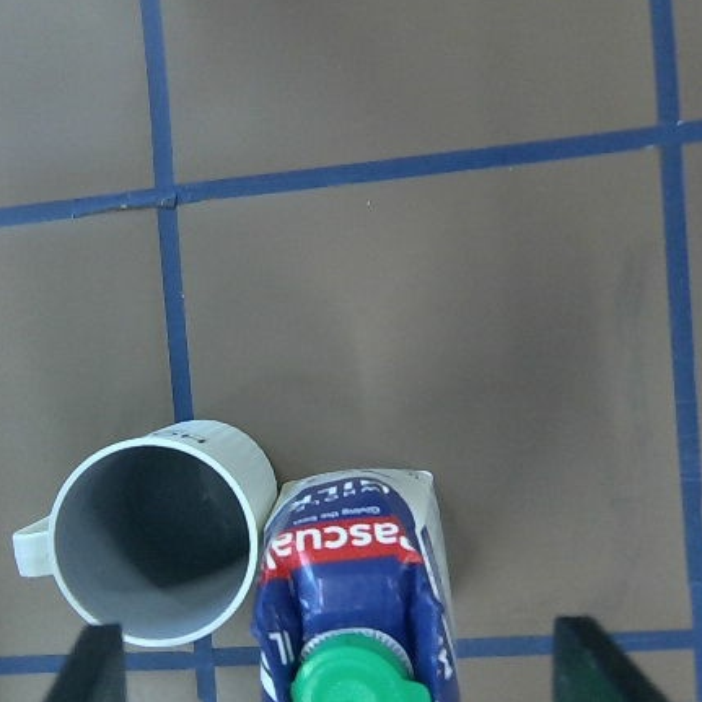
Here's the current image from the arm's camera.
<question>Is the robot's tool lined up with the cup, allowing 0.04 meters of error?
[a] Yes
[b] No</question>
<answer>b</answer>
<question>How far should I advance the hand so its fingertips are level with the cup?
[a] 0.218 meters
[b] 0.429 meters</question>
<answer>a</answer>
